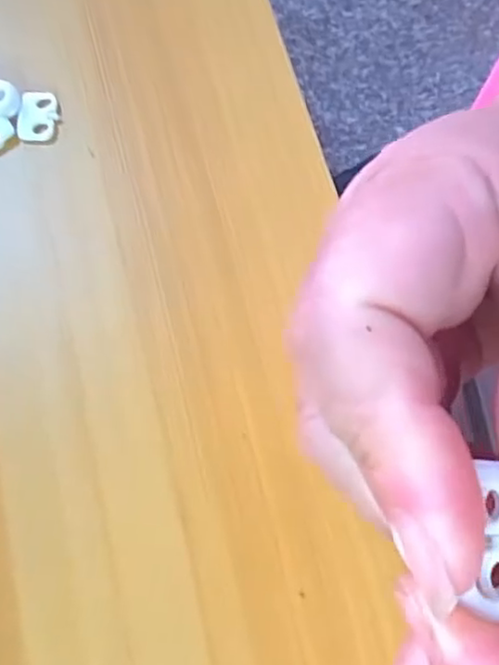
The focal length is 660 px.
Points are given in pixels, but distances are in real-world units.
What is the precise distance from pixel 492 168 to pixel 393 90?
844 millimetres

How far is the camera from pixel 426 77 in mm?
883

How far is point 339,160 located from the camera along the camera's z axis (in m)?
0.841

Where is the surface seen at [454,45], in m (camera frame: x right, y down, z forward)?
(0.289, -0.404, 0.903)

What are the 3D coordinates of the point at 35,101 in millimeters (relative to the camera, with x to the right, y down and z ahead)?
(-73, -79, 224)

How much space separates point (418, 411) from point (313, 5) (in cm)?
97.3

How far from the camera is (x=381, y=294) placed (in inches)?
3.64

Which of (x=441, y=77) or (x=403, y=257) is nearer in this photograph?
(x=403, y=257)

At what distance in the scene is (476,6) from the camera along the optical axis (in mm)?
923

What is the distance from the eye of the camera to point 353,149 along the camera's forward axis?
851 mm

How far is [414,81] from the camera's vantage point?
2.888 feet

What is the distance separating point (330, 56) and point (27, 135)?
0.775 meters

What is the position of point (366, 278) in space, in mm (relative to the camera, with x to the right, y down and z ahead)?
(17, -8, 93)

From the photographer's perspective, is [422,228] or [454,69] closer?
[422,228]

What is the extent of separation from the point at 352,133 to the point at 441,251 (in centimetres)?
81.5

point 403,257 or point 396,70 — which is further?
point 396,70

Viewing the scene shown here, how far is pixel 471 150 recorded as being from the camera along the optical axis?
0.106m

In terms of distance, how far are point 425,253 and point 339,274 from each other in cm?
1.3

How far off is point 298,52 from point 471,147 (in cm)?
87.6

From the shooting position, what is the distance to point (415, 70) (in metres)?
0.885

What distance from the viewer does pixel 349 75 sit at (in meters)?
0.888

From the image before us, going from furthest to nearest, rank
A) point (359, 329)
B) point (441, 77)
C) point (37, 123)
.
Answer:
1. point (441, 77)
2. point (37, 123)
3. point (359, 329)

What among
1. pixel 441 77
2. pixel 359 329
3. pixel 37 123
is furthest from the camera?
pixel 441 77
